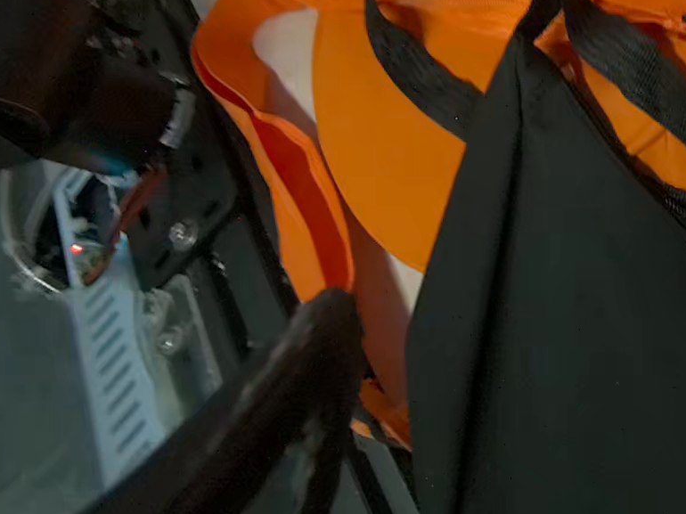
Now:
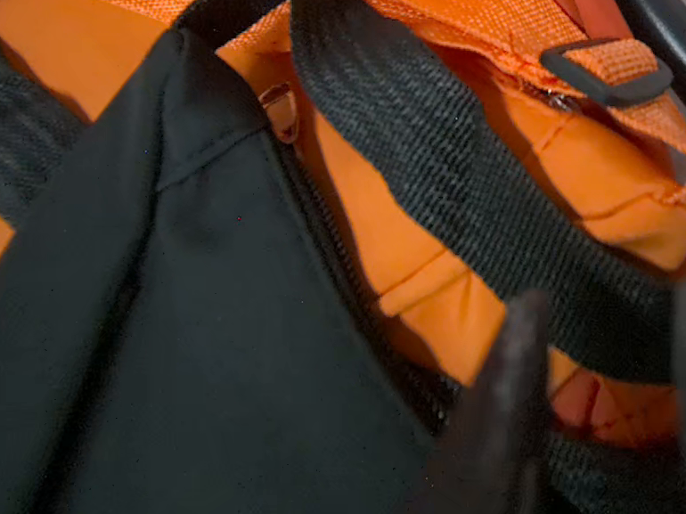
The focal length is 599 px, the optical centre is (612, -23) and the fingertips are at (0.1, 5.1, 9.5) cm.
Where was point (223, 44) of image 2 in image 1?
[535, 40]
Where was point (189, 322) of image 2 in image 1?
[547, 169]
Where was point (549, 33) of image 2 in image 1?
out of view
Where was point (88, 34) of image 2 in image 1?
[470, 49]
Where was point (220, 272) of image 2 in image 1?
[554, 141]
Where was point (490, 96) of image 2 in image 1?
[664, 42]
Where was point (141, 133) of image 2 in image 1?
[510, 83]
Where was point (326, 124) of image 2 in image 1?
[589, 68]
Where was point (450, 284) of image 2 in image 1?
[657, 137]
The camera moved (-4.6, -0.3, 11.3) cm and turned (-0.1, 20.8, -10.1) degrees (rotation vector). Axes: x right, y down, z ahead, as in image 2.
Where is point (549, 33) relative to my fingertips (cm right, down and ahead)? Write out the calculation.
Same point in image 1: out of view, so can't triangulate
Estimated depth ~ 13.8 cm
Right of the camera = (x - centre x) * depth / focal length = (549 - 612) * 13.8 / 599 = -1.5 cm
Down from the camera = (y - centre y) * depth / focal length = (33 - (-23)) * 13.8 / 599 = 1.3 cm
Offset = (right, down, depth) - fingertips = (-1.5, 1.3, 13.8) - (0.1, 5.1, 9.5) = (-1.6, -3.8, 4.3) cm
Would the fingertips close on that exact spot? no
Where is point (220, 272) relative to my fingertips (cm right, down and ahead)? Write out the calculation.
Same point in image 1: (554, 141)
Lens distortion: small
With the camera's turn undone = (554, 141) rotated by (0.1, -20.8, 10.1) degrees = (284, 124)
Shift in y = 124 - 272 = -148 px
Pixels from centre = 124 - (-23) = 147 px
Depth = (focal length * move down - pixels from centre * move ahead) / shift = (599 * (-0.3) - 147 * 11.3) / (-148) = (-179.7 - 1661.1) / (-148) = -1840.8 / (-148) = 12.4 cm
Right of the camera ~ -8.1 cm
Down from the camera ~ 5.7 cm
Offset = (right, down, depth) - fingertips = (-8.1, 5.7, 12.4) - (0.1, 5.1, 9.5) = (-8.2, 0.6, 2.9) cm
Would the fingertips close on that exact spot? no
